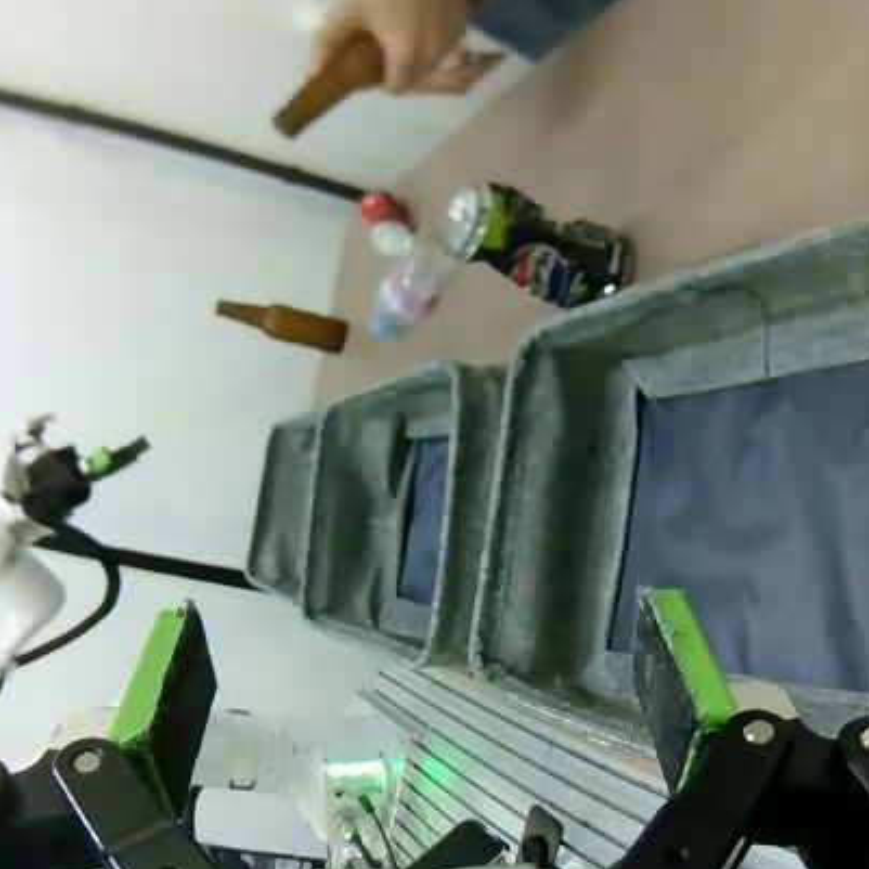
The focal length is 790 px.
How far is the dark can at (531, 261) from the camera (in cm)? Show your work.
Actual size ≈ 4.9 cm
Endpoints: (521, 286), (549, 220)
Apparent size = √((549 - 521)² + (286 - 220)²) = 72 px
Depth = focal length × actual size / apparent size = 790 × 4.9 / 72 = 53.8 cm
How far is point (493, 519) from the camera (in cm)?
46.6
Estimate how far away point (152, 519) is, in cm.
149.8
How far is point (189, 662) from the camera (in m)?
0.13
